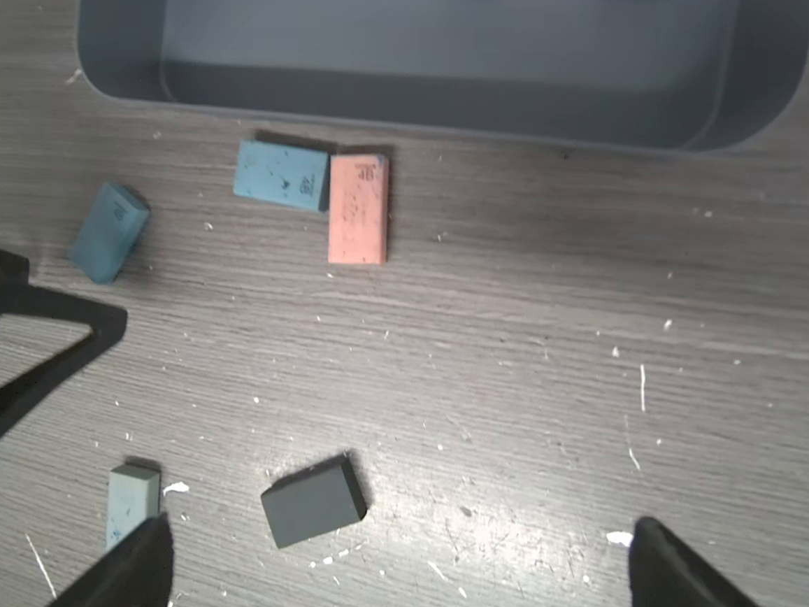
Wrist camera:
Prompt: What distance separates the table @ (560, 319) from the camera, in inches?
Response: Around 7.5 inches.

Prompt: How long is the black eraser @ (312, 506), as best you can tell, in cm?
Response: Around 4.7 centimetres.

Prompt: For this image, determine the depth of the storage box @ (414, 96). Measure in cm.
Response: Around 20.3 centimetres.

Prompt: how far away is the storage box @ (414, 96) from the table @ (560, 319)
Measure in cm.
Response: Around 10.7 centimetres.

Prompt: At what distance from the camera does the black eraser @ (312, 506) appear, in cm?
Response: Around 20.9 centimetres.

